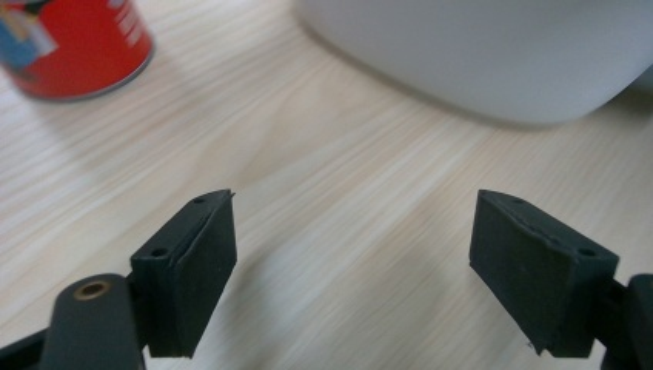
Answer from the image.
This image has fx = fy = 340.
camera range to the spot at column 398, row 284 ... 11cm
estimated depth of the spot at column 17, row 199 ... 13cm
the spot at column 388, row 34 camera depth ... 15cm
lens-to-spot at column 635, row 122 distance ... 16cm
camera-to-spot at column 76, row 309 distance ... 6cm
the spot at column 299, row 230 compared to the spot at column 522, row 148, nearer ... the spot at column 299, row 230
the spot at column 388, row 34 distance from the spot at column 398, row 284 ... 11cm
